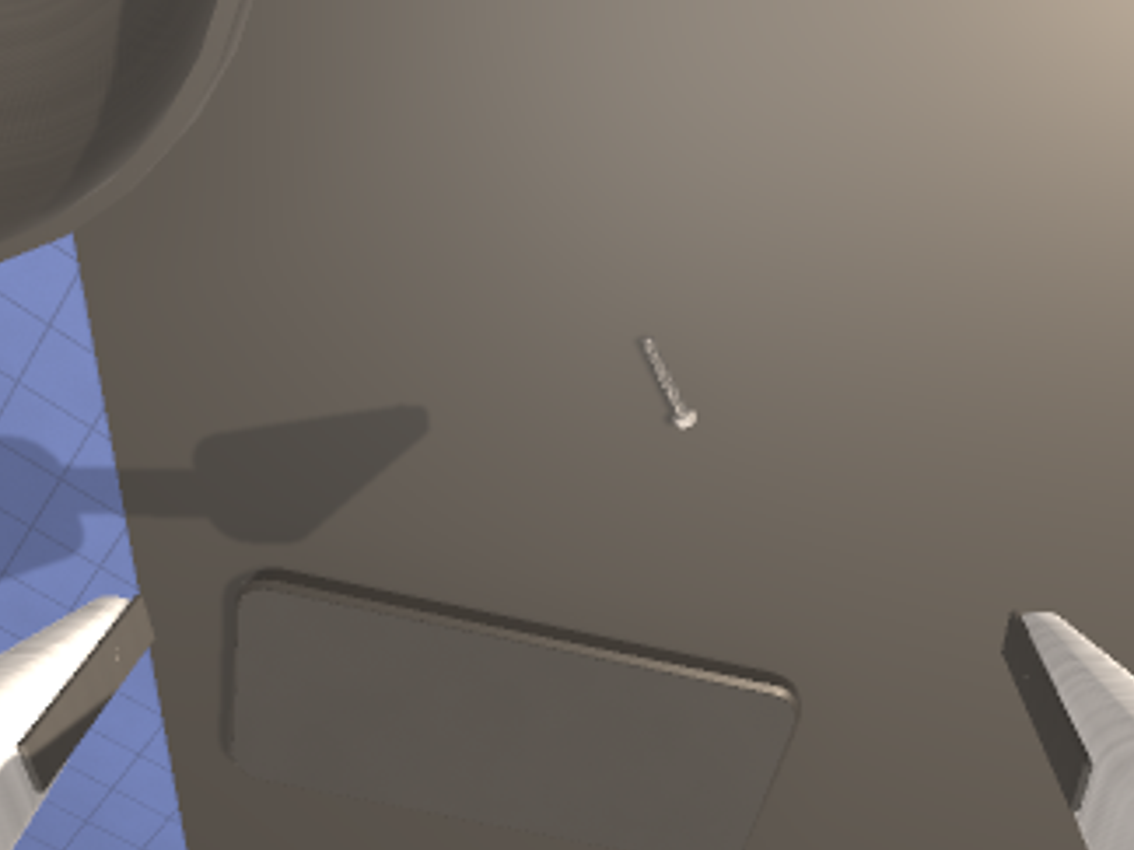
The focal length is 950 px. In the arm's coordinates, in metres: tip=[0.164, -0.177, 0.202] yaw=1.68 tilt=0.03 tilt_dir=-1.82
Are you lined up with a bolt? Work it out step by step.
Bolt: pixel (680, 407)
Spot straight below the gripper: (642, 271)
Offset right in the image ≈ 0.009 m
Offset up in the image ≈ -0.032 m
Image right, in the arm's axes = (cos(yaw), sin(yaw)) = (cos(1.68), sin(1.68)) = (-0.109, 0.994)
Image up, in the arm's axes = (-sin(yaw), cos(yaw)) = (-0.994, -0.109)
Move = offset right × image right + offset up × image up = 0.009 × (-0.109, 0.994) + (-0.032) × (-0.994, -0.109) = (0.031, 0.012) m
Target = tip + move = (0.164, -0.177) + (0.031, 0.012) = (0.195, -0.165) m
Length of the move = √(0.031² + 0.012²) = 0.033 m
Lined up (within 0.02 m)? 0.033 ≥ 0.02, so no
